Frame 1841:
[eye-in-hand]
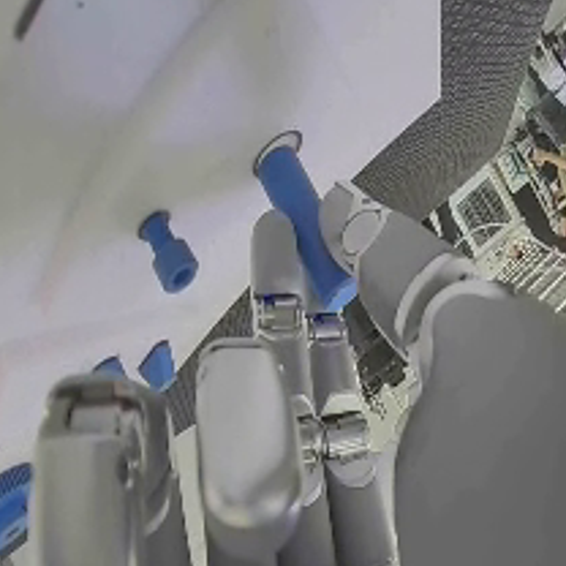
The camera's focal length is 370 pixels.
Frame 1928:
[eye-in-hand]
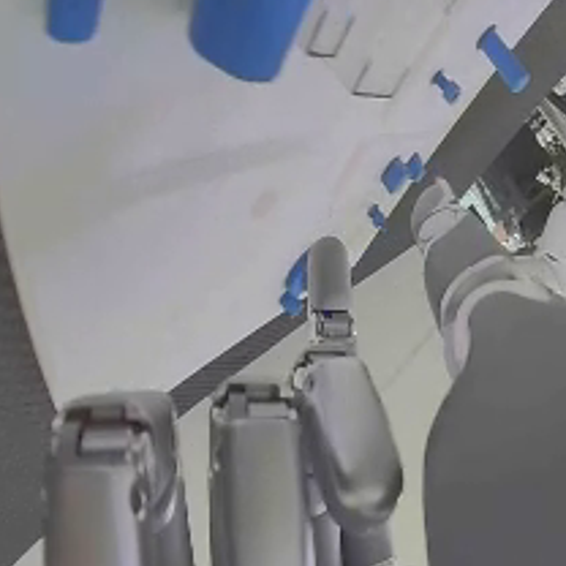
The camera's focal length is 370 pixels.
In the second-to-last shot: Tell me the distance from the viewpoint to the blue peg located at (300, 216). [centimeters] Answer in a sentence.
It's roughly 12.9 centimetres from the lens.
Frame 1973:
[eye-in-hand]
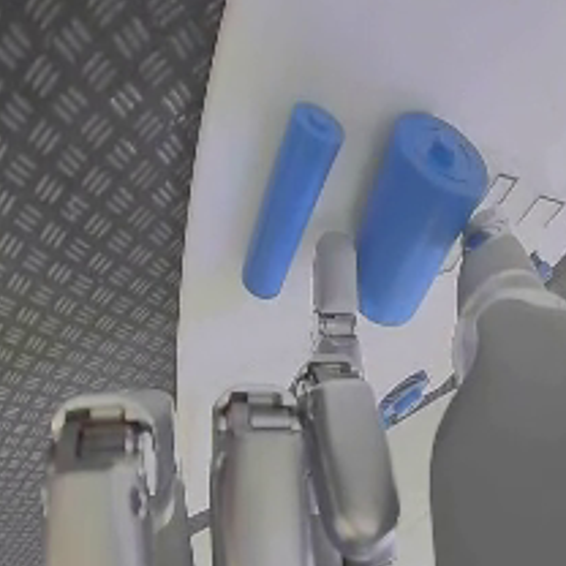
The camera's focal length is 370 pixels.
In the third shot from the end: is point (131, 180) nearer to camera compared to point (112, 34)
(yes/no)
no
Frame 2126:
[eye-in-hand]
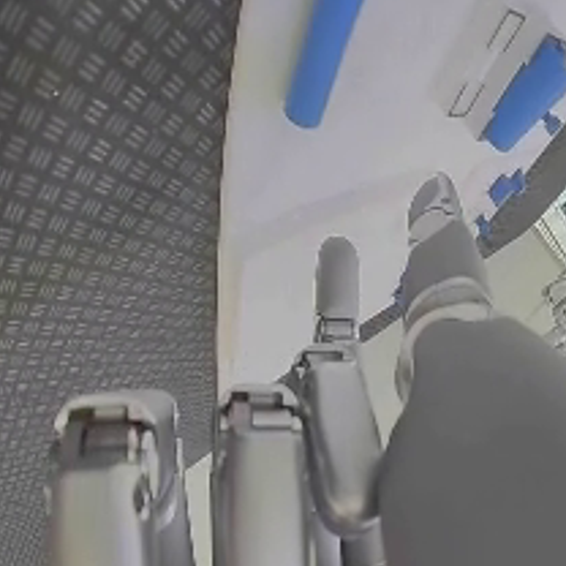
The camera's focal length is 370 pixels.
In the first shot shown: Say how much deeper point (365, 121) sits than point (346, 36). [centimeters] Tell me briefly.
5.8 centimetres.
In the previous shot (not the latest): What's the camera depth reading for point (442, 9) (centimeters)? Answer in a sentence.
It's 8.9 centimetres away.
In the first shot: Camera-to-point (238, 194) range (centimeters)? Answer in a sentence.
It's 15.0 centimetres away.
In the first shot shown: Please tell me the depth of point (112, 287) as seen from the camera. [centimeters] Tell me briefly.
Close to 13.8 centimetres.
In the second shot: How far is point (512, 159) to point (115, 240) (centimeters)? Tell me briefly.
About 180.5 centimetres, straight-line.
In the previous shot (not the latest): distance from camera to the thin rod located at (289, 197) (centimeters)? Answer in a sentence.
I'd estimate 9.7 centimetres.
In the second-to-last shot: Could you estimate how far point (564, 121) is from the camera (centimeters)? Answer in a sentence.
Its depth is about 14.1 centimetres.
